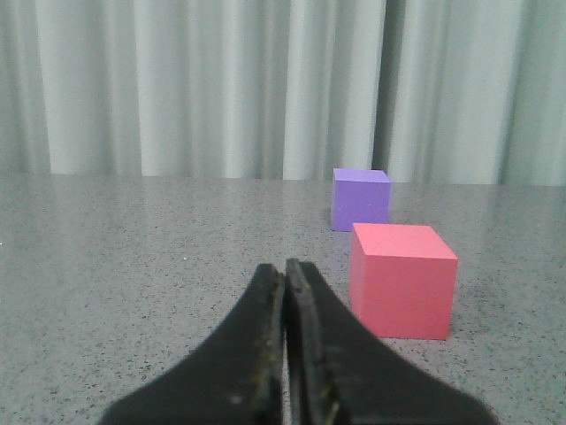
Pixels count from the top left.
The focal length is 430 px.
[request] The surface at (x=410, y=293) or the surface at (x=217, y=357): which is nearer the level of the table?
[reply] the surface at (x=410, y=293)
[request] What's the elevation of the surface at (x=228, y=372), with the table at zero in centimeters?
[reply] 13.2 centimeters
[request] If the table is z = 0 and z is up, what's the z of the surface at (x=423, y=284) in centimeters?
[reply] 4.1 centimeters
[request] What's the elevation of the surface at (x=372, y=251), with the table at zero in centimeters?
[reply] 6.1 centimeters
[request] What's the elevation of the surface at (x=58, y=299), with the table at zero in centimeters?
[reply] 0.0 centimeters
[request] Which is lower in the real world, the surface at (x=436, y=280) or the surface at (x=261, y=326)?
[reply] the surface at (x=436, y=280)
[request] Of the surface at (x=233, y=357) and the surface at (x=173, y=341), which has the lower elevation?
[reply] the surface at (x=173, y=341)
